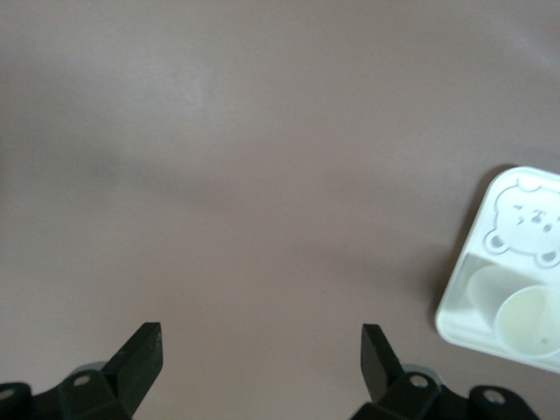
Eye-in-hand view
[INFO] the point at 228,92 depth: 37.7 cm
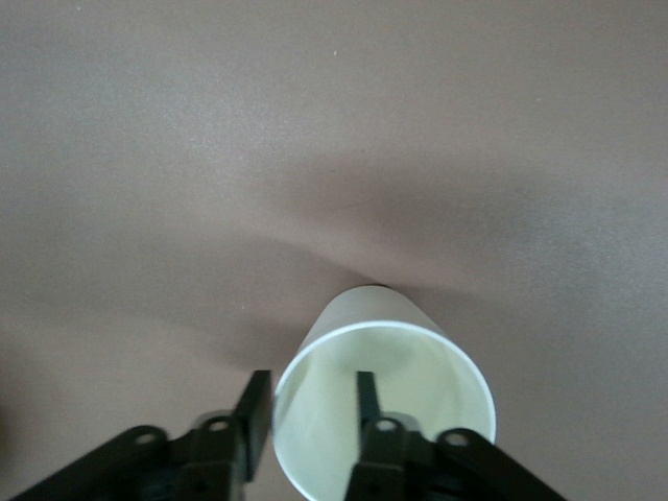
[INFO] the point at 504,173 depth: 19.8 cm
